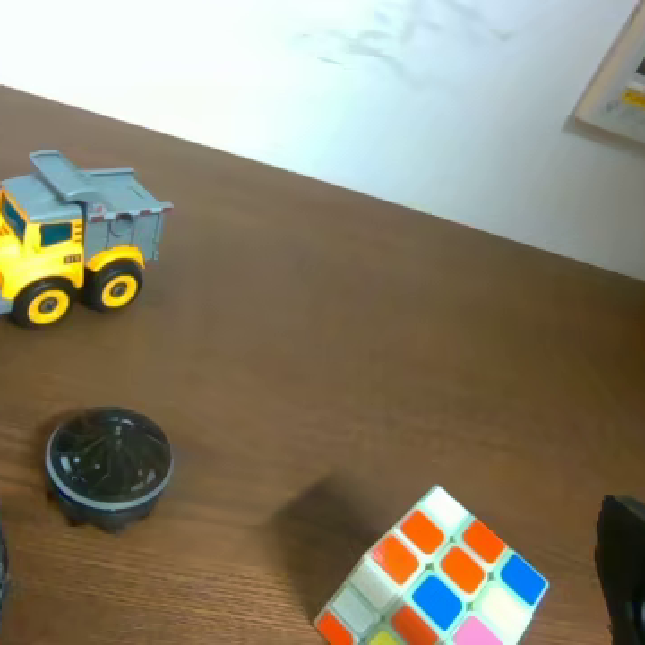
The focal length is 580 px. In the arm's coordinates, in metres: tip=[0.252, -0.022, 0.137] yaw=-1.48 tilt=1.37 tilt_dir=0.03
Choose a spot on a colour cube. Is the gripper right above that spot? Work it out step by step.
Colour cube: pixel (441, 588)
Where the gripper would land: below the image
Gap right in the image: about 0.088 m
Gap up in the image: about 0.053 m
Image right, in the arm's axes = (cos(yaw), sin(yaw)) = (cos(-1.48), sin(-1.48)) = (0.091, -0.996)
Image up, in the arm's axes = (-sin(yaw), cos(yaw)) = (0.996, 0.091)
Move = gap right * image right + gap up * image up = 0.088 * (0.091, -0.996) + 0.053 * (0.996, 0.091) = (0.061, -0.083) m
Goal = tip + move = (0.252, -0.022) + (0.061, -0.083) = (0.313, -0.105) m
Length of the move = sqrt(0.061^2 + (-0.083)^2) = 0.103 m
Lined up (within 0.02 m)? 0.103 >= 0.02, so no
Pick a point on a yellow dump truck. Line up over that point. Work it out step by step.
Yellow dump truck: pixel (63, 242)
Where the gripper would land: below the image
Gap right in the image: about -0.091 m
Gap up in the image: about 0.210 m
Image right, in the arm's axes = (cos(yaw), sin(yaw)) = (cos(-1.48), sin(-1.48)) = (0.091, -0.996)
Image up, in the arm's axes = (-sin(yaw), cos(yaw)) = (0.996, 0.091)
Move = gap right * image right + gap up * image up = -0.091 * (0.091, -0.996) + 0.210 * (0.996, 0.091) = (0.201, 0.110) m
Goal = tip + move = (0.252, -0.022) + (0.201, 0.110) = (0.453, 0.088) m
Length of the move = sqrt(0.201^2 + 0.110^2) = 0.229 m
Lined up to begin with (within 0.02 m)? 0.229 >= 0.02, so no
